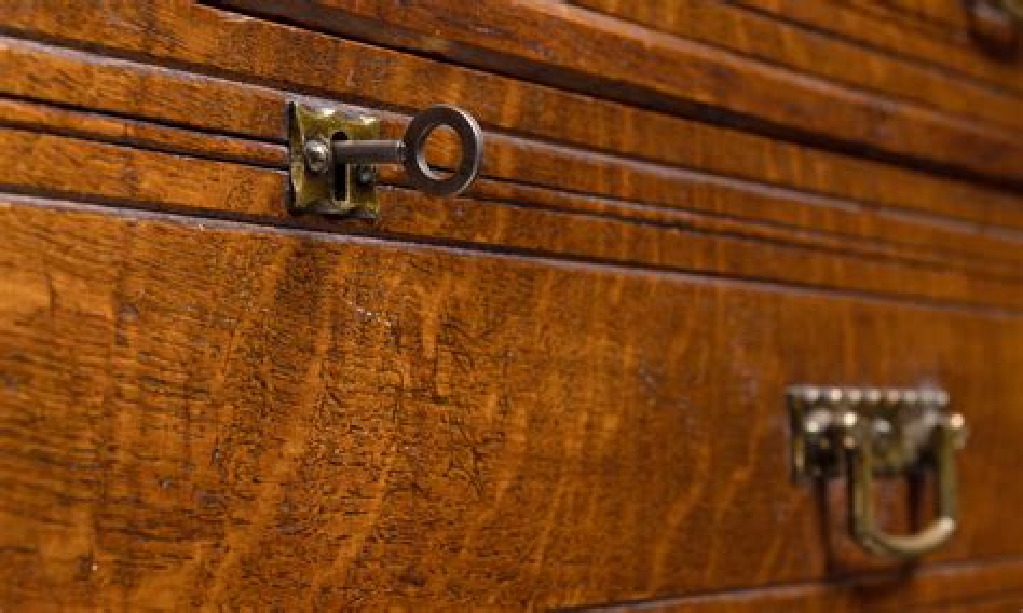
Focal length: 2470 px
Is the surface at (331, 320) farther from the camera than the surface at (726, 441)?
nope
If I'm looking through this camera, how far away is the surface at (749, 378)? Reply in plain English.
Approximately 0.908 m.
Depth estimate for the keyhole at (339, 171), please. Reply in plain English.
It's 0.743 m away.
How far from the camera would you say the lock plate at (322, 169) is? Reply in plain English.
It's 0.735 m away.
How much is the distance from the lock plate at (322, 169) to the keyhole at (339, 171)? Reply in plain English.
I get 0.010 m.
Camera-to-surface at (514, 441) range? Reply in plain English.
Maybe 0.802 m.
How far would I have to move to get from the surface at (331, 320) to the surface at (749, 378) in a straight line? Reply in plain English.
It comes to 0.218 m.
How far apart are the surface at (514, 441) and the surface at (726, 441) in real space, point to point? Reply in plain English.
It comes to 0.120 m.
